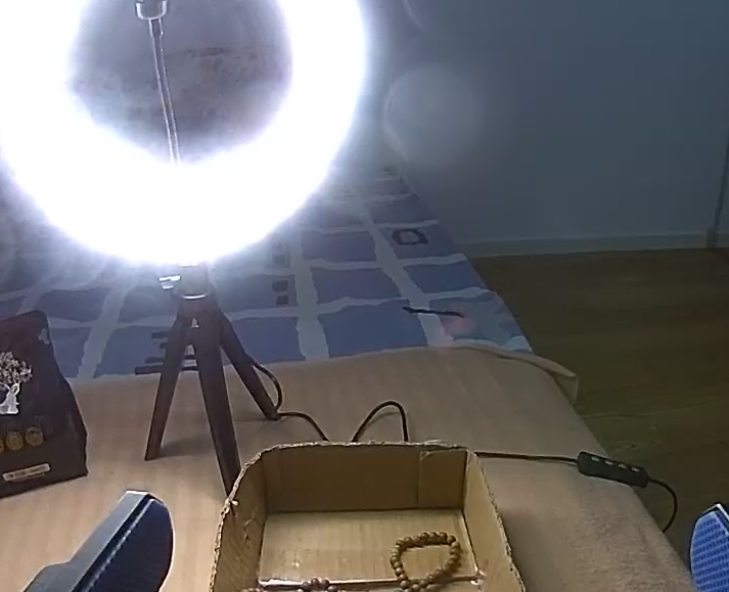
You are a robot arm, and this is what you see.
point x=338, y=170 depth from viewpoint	1.587 m
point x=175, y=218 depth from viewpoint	0.436 m
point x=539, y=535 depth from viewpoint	0.443 m
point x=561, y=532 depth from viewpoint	0.442 m
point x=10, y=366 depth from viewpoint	0.483 m
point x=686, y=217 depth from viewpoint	1.927 m
